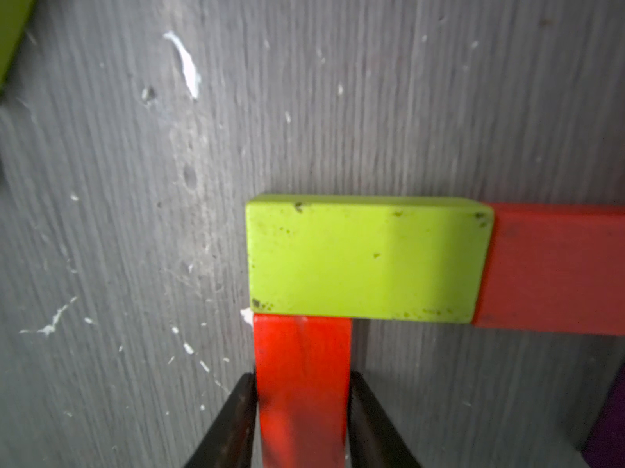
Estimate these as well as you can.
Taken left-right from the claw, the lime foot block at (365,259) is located 1.4 centimetres right.
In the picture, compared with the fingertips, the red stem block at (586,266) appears higher.
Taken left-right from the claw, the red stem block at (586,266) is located 6.4 centimetres right.
